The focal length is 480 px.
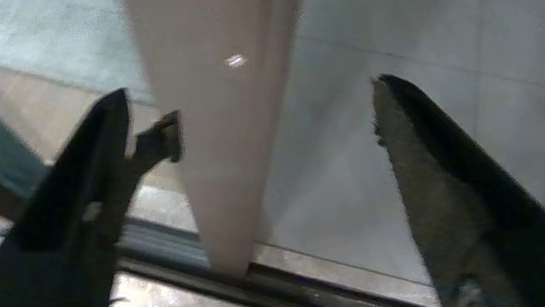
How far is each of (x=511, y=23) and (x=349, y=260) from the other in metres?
0.834

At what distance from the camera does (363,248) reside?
4.001 ft

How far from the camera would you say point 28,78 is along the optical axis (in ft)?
4.171

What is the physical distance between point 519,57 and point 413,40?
0.943 feet

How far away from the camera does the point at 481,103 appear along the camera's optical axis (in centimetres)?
134.5

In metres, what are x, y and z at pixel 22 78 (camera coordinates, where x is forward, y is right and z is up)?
(1.269, -0.714, 0.210)

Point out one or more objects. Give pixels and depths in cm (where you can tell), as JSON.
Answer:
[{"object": "glass balcony door", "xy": [198, 65]}, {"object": "dark floor track", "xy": [304, 288], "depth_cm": 113.6}, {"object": "small screw", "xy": [235, 60]}]

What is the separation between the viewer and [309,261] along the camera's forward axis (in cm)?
119.7

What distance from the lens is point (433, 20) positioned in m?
1.416

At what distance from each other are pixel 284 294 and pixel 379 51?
2.347 feet

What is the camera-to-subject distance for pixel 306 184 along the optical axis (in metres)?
1.255

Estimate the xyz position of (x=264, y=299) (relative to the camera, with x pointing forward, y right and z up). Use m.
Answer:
(1.126, -0.025, -0.332)

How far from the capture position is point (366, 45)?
1382mm

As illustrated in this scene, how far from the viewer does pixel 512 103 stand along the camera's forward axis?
135.1 centimetres

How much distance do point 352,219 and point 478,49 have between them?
61.4 cm
